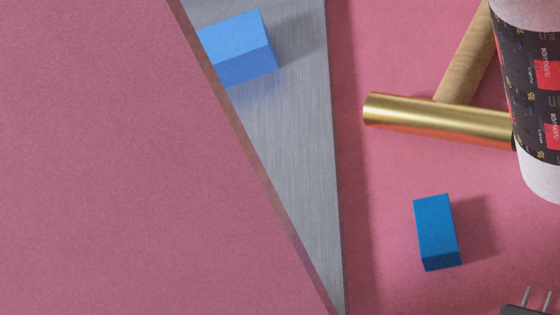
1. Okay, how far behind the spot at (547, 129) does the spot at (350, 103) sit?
169mm behind.
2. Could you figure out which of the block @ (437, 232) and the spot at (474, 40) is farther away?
I'd go with the spot at (474, 40).
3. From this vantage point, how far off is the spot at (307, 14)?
Close to 767mm.
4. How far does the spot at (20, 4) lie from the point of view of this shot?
Close to 353mm.
